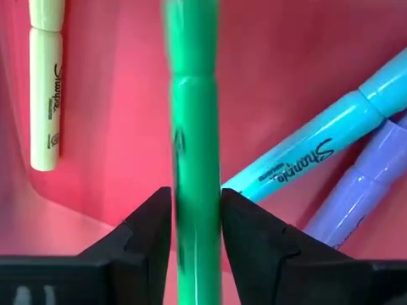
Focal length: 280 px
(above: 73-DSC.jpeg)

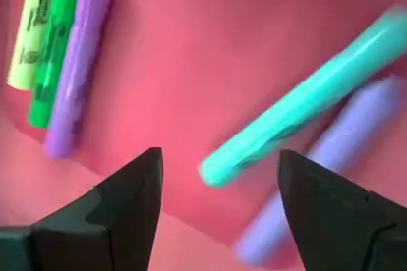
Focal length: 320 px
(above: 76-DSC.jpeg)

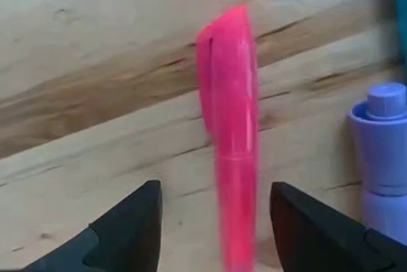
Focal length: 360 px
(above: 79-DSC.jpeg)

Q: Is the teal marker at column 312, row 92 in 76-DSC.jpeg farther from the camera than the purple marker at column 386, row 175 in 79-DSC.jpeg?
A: Yes
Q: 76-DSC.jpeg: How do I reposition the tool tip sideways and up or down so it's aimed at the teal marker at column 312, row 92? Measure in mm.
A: Right by 43mm; up by 13mm
